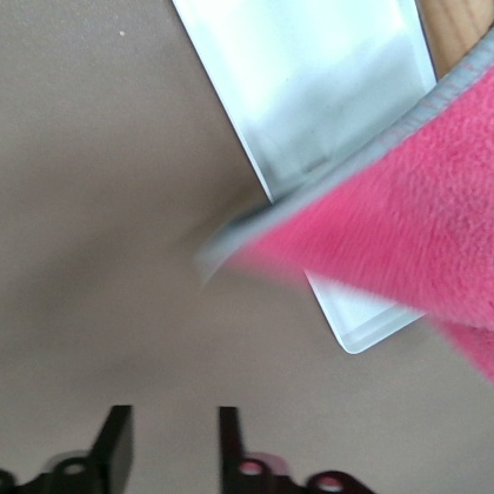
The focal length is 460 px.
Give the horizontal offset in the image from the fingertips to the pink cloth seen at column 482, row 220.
Right by 0.088m

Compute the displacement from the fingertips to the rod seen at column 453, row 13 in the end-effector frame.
Right by 0.068m; up by 0.124m; back by 0.050m

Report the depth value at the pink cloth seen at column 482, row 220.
0.125m

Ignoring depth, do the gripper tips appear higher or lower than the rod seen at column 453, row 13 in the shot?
Lower

